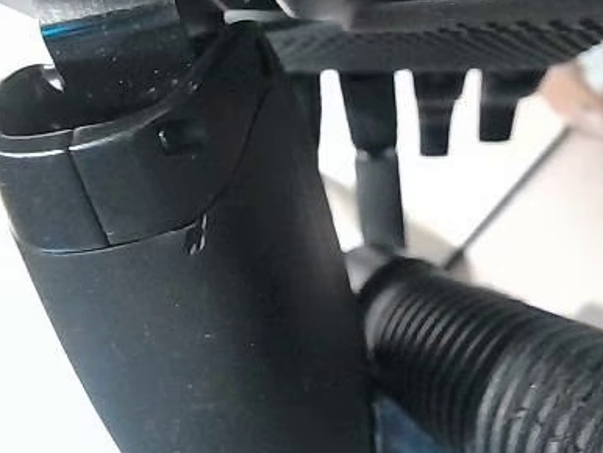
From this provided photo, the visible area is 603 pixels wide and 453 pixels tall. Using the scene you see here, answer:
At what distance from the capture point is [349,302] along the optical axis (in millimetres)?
81

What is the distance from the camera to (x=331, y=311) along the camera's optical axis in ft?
0.250

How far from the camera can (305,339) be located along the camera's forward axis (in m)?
0.073

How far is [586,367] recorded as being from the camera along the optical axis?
5.8 cm

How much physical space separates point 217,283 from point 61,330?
0.072 feet

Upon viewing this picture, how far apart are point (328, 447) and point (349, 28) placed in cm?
6.7

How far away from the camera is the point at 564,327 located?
6.6cm

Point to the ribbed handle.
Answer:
(581, 428)

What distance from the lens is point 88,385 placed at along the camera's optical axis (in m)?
0.072

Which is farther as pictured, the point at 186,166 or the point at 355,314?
the point at 355,314

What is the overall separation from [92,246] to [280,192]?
2.4 centimetres

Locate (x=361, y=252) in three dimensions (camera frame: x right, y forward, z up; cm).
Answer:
(1.5, 11.5, -0.6)

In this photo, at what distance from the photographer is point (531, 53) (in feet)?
0.272

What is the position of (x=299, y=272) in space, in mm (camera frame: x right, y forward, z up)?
(0, 71, -7)

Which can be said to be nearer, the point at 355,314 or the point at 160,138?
the point at 160,138

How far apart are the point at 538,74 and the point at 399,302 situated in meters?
0.075

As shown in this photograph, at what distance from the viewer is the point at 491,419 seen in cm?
6.6
